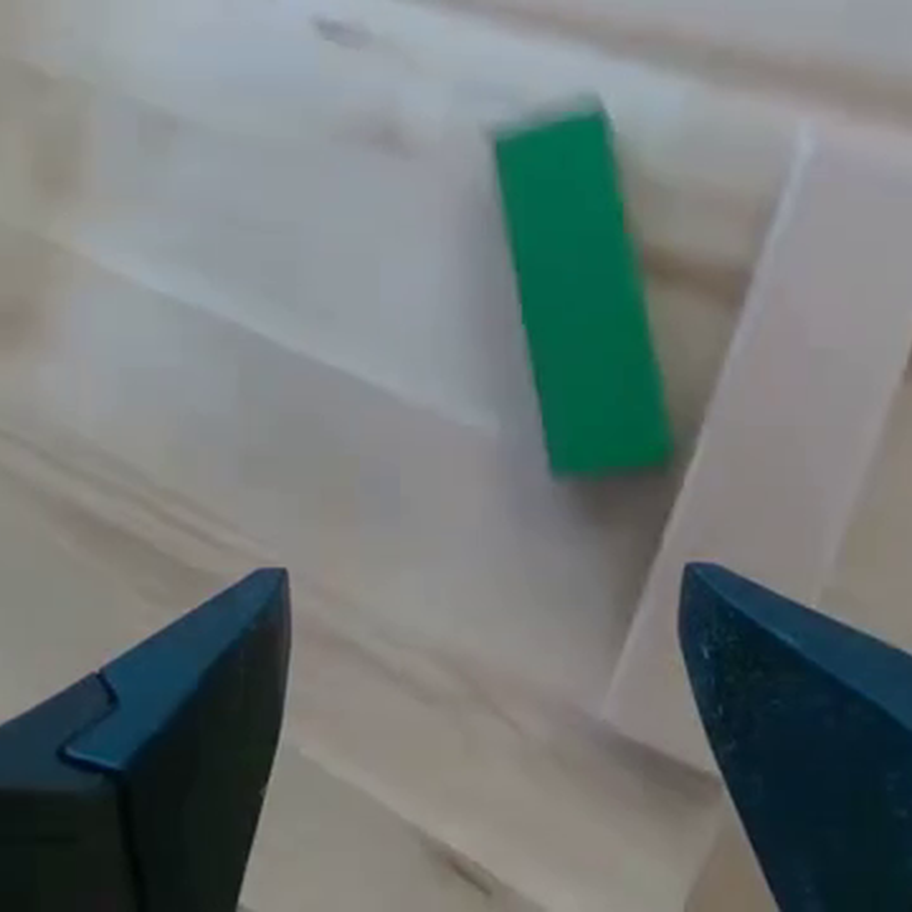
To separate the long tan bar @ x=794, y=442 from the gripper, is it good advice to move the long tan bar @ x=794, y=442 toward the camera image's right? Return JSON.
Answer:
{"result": "yes"}
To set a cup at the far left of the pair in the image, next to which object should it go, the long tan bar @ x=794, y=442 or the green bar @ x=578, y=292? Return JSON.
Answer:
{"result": "the green bar"}
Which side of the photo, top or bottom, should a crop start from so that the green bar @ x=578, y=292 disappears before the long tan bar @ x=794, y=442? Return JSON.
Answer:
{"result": "top"}
